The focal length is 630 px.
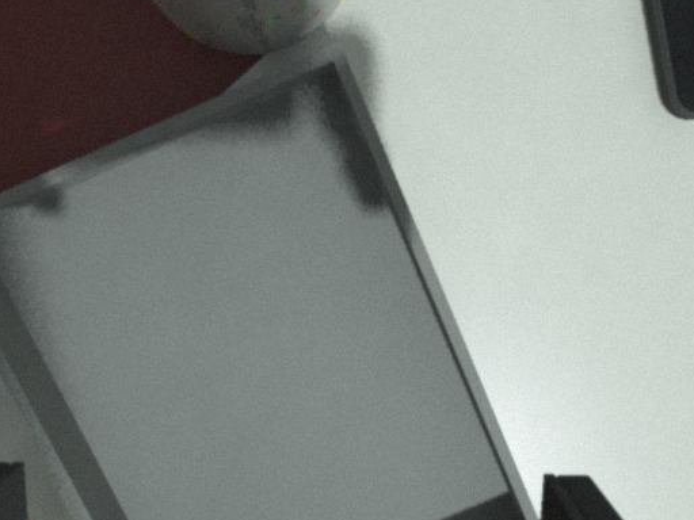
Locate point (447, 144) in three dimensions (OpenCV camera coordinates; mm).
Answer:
(37, -42, 231)

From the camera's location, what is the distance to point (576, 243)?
238 millimetres

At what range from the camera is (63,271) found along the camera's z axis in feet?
0.750

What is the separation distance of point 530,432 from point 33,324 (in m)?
0.192

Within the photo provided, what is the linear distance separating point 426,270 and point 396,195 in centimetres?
2.7

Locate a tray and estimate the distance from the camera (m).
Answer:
(246, 355), 0.235 m

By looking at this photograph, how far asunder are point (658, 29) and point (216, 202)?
166mm

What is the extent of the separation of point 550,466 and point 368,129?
0.150 m

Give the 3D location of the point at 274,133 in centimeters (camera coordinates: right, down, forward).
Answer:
(-2.6, -4.5, 22.5)

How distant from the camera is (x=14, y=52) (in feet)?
0.728

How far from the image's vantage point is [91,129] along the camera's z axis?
22.6 cm

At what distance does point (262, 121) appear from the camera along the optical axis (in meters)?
0.225

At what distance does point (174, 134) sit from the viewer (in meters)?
0.210

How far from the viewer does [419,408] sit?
0.788ft

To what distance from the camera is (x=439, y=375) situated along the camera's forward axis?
0.784 ft
